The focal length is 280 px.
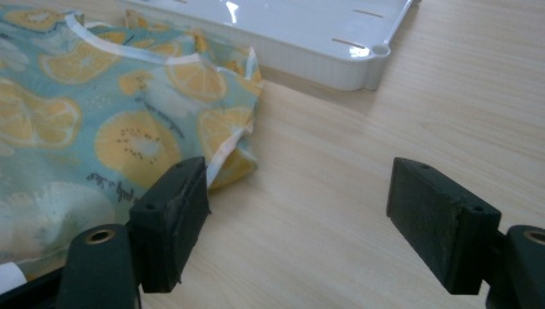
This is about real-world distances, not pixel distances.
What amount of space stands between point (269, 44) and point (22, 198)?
0.205 metres

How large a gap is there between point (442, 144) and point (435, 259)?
0.171 meters

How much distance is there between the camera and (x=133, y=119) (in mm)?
150

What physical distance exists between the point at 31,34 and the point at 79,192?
0.151m

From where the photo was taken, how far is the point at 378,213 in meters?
0.191

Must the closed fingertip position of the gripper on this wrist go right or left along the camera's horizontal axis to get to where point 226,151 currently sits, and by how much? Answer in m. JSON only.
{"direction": "left", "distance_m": 0.037}

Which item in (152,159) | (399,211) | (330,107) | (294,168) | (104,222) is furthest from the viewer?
(330,107)

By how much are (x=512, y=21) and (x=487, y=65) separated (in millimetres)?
87

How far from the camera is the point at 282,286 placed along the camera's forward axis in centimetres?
16.8

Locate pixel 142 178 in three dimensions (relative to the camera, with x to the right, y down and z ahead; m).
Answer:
(-0.064, 0.011, 0.138)

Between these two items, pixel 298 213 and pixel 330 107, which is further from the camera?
pixel 330 107

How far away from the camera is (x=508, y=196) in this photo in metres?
0.193

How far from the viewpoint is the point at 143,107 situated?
15.8 centimetres

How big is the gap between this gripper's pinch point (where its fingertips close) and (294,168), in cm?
10.1

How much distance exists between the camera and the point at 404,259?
17.3 centimetres

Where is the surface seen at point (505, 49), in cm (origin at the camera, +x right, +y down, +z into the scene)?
(23.4, -10.6, 27.6)

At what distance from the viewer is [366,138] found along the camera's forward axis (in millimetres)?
225

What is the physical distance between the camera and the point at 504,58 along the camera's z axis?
0.884 ft

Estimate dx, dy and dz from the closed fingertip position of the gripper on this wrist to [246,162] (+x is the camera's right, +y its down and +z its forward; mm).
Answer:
(-26, -3, 78)

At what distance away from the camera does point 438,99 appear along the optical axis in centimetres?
24.4

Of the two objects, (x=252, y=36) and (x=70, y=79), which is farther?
(x=252, y=36)

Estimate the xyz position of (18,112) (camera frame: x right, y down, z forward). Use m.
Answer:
(-0.126, -0.021, 0.138)

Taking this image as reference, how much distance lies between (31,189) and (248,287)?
12.1 centimetres

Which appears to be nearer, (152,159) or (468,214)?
(468,214)

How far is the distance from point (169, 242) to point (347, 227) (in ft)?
0.469

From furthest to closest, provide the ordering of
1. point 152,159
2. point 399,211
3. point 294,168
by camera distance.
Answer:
point 294,168
point 152,159
point 399,211

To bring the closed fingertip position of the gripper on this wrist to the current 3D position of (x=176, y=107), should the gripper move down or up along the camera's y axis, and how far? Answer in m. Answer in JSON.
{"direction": "up", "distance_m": 0.038}
